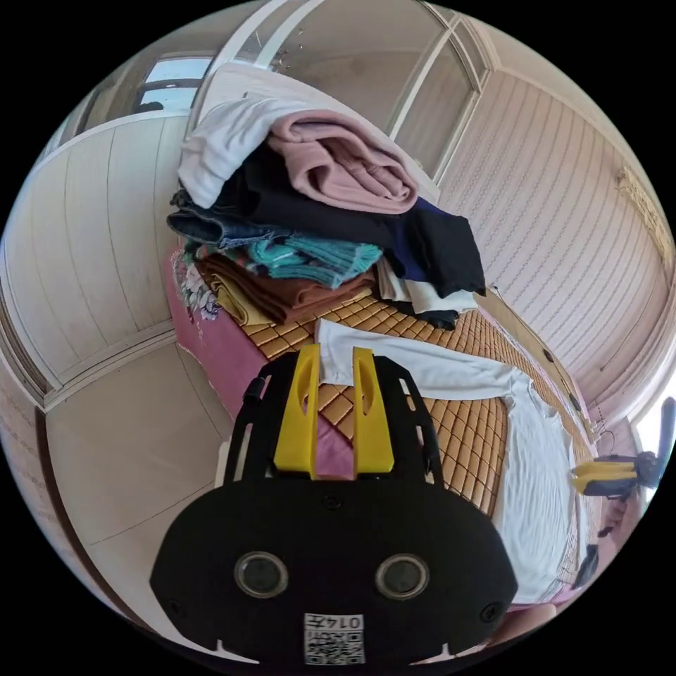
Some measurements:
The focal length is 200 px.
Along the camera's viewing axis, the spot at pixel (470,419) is 0.35 meters out.
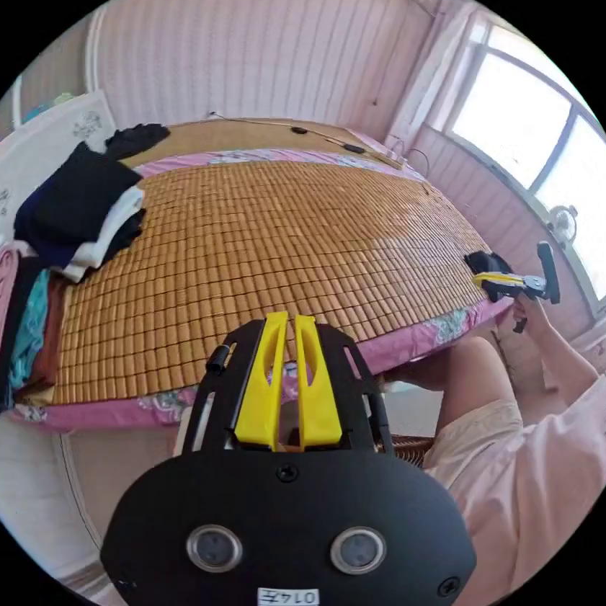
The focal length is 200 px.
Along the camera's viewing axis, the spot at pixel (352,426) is 0.06 meters out.
